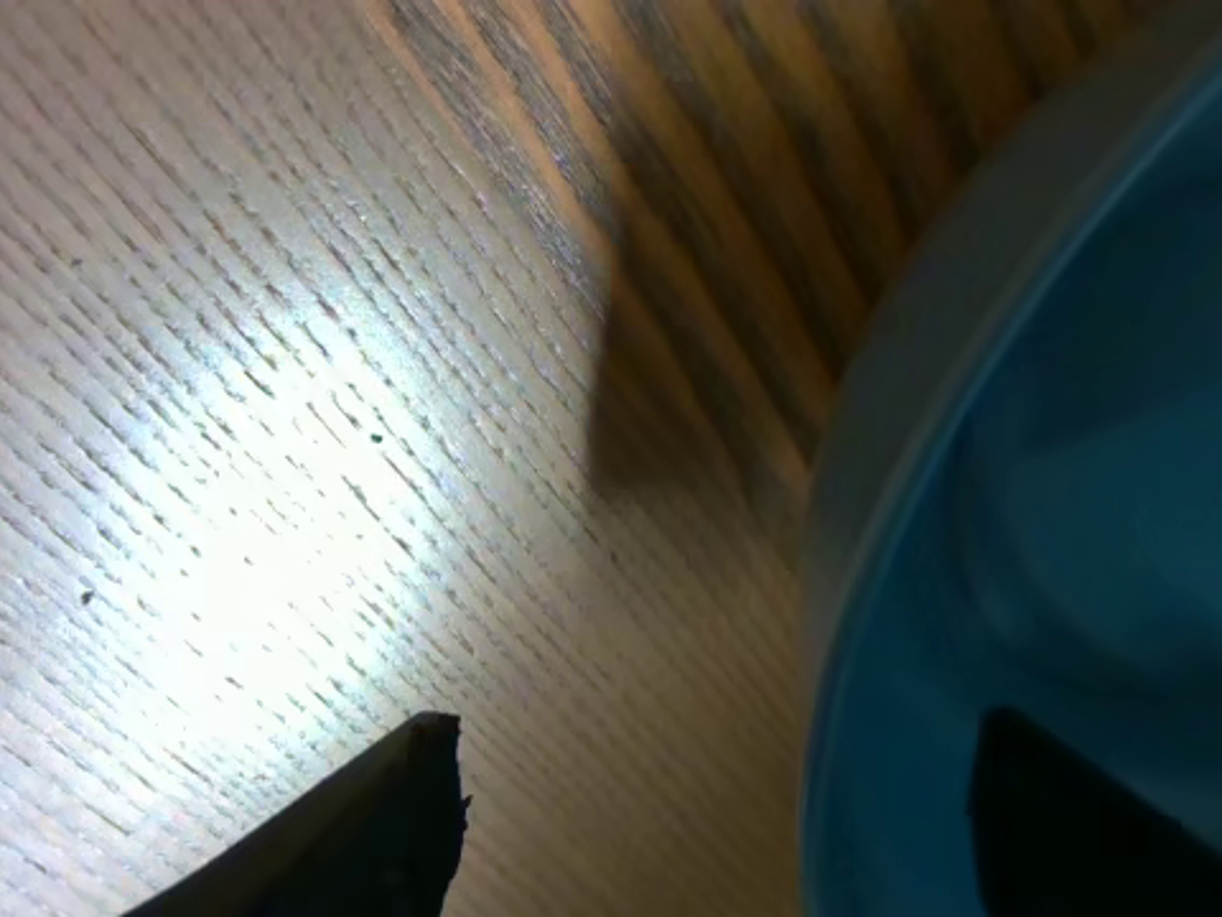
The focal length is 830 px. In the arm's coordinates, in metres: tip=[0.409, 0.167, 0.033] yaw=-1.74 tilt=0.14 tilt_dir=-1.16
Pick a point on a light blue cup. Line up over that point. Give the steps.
Light blue cup: at (1159, 500)
Where the gripper would land: (663, 568)
Offset right in the picture ≈ 0.078 m
Offset up in the picture ≈ 0.013 m
Picture right, in the arm's axes = (cos(yaw), sin(yaw)) = (cos(-1.74), sin(-1.74)) = (-0.168, -0.986)
Picture up, in the arm's axes = (-sin(yaw), cos(yaw)) = (0.986, -0.168)
Move = offset right × picture right + offset up × picture up = 0.078 × (-0.168, -0.986) + 0.013 × (0.986, -0.168) = (0.000, -0.079) m
Goal = tip + move = (0.409, 0.167) + (0.000, -0.079) = (0.409, 0.088) m
Distance to move = √(0.000² + (-0.079)²) = 0.079 m
Lined up already (within 0.02 m)? 0.079 ≥ 0.02, so no
